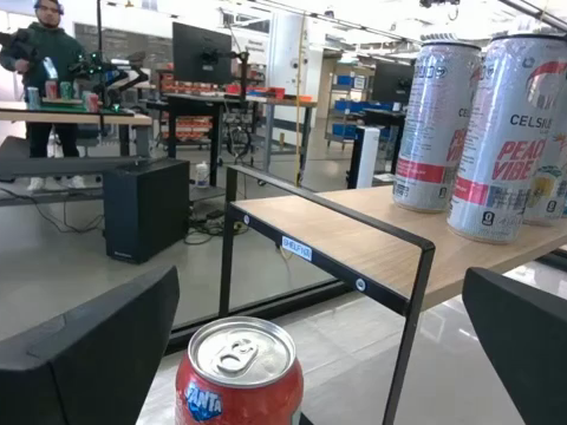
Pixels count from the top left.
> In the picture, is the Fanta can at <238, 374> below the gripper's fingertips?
yes
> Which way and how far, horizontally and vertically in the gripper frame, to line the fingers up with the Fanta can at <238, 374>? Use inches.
left: 1.3 in, then down: 2.9 in
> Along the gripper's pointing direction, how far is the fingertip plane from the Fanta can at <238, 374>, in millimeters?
around 45 mm
